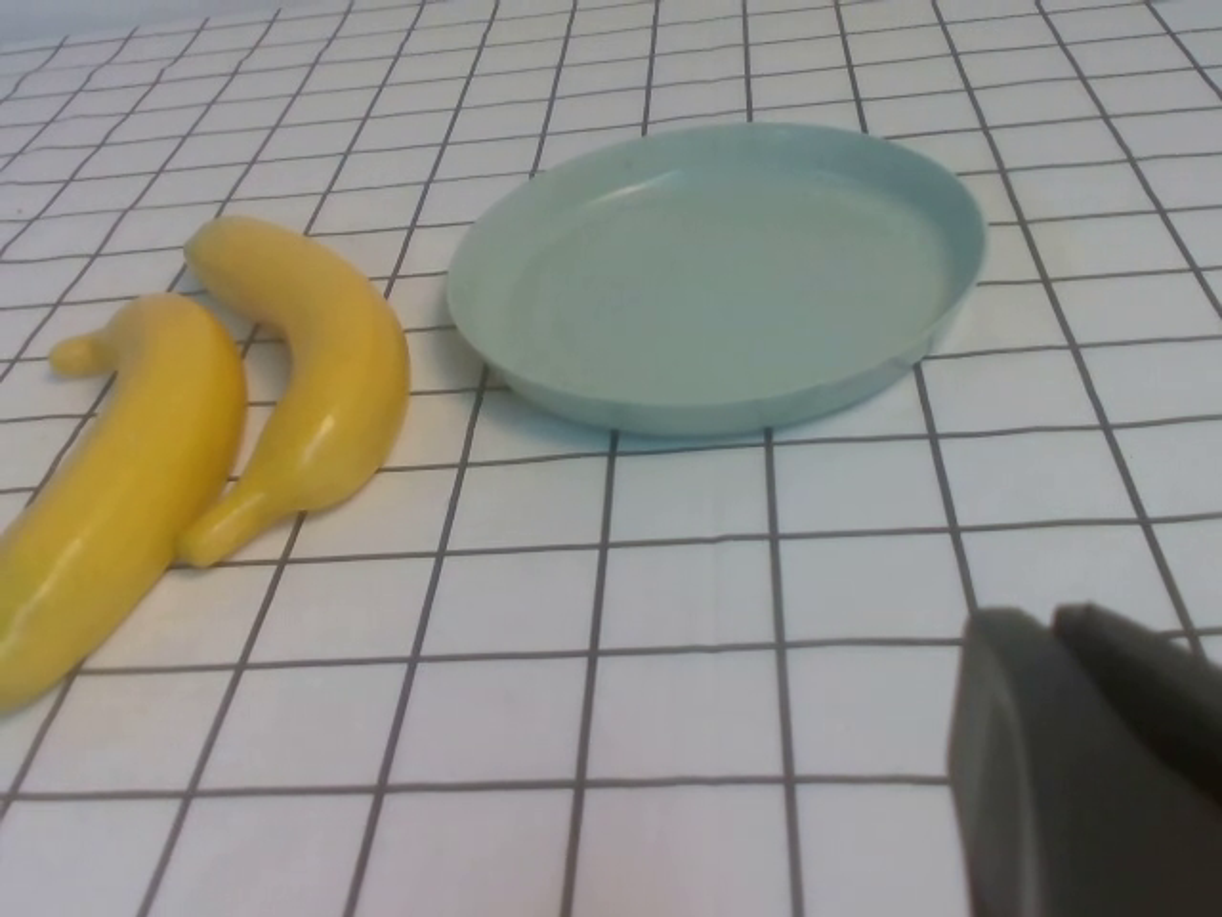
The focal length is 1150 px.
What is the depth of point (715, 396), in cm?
40.6
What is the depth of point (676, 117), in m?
0.611
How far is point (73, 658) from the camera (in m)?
0.343
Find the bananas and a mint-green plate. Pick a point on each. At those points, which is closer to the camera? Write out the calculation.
Bananas: pixel (115, 480), depth ≈ 35.6 cm
Mint-green plate: pixel (726, 268), depth ≈ 47.2 cm
Comparison: 35.6 < 47.2
Answer: bananas
